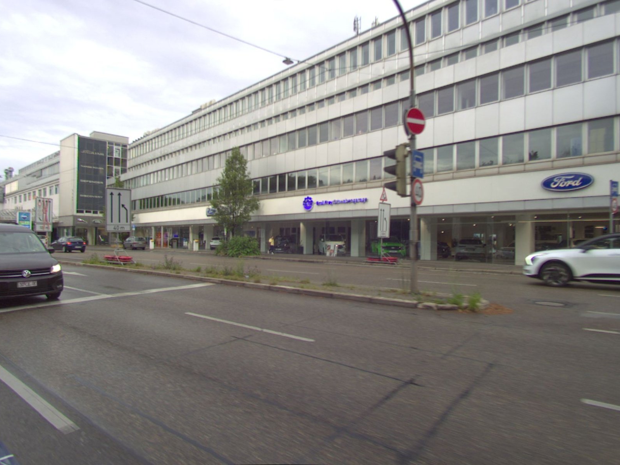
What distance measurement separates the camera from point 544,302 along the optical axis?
29.0 ft

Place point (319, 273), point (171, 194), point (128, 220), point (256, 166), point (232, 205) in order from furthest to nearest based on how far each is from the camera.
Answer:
point (171, 194) → point (232, 205) → point (256, 166) → point (128, 220) → point (319, 273)

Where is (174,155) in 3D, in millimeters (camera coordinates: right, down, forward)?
(-20805, -11541, 57868)

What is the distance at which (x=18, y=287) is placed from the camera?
314 inches

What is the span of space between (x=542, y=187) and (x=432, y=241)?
9111 mm

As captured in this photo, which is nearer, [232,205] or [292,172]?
[292,172]

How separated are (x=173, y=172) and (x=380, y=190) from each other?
32982 millimetres

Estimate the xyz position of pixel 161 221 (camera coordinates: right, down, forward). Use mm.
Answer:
(-20316, -1471, 51397)

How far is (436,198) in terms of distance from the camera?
79.8 ft

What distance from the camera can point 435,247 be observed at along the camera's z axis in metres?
28.9

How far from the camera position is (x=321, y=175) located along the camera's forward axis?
3401 centimetres

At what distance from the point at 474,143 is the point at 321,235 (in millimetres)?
21333

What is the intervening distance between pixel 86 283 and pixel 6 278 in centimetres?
419

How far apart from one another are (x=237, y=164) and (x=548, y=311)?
3016cm

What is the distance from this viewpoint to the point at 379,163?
97.0 ft

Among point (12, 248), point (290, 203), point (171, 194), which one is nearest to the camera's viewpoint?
point (12, 248)

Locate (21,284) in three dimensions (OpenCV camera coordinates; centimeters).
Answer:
(-625, 109, 794)

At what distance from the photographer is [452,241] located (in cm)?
4175

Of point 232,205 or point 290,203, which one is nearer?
point 290,203

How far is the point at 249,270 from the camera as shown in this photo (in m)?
13.3

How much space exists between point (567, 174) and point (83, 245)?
35191 millimetres

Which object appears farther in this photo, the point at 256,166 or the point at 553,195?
the point at 256,166

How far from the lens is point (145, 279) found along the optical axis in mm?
12580
